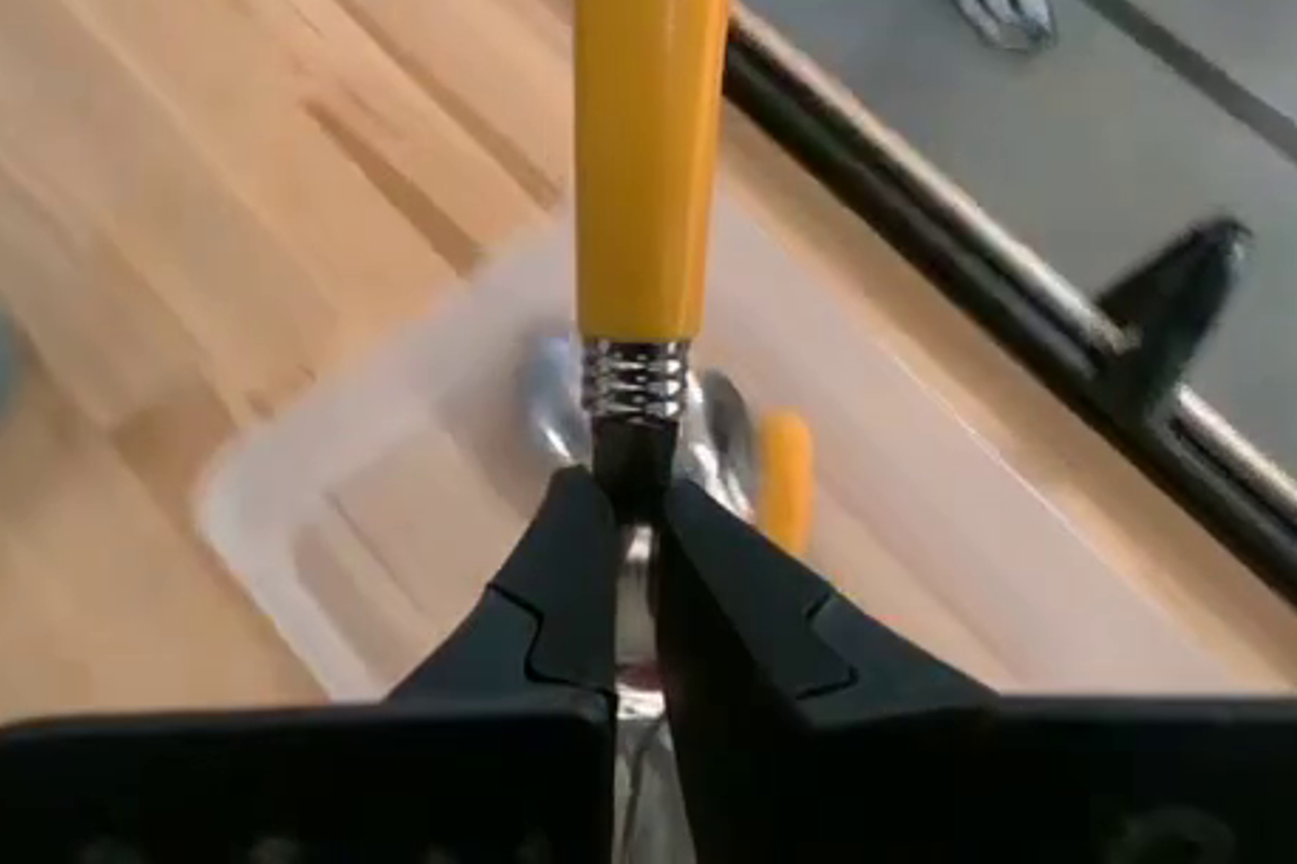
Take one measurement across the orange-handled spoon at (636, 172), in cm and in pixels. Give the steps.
Physical size: about 1.4 cm
Endpoints: (576, 172), (712, 172)
Apparent size = 712 - 576 = 136 px
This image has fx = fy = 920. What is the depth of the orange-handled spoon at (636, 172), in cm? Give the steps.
Distance = focal length * physical size / apparent size = 920 * 1.4 / 136 = 9.5 cm
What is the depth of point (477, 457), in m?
0.323
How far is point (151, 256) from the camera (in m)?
0.343
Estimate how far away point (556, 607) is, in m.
0.071
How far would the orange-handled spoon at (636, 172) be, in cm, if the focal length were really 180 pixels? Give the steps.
Distance = focal length * physical size / apparent size = 180 * 1.4 / 136 = 1.9 cm
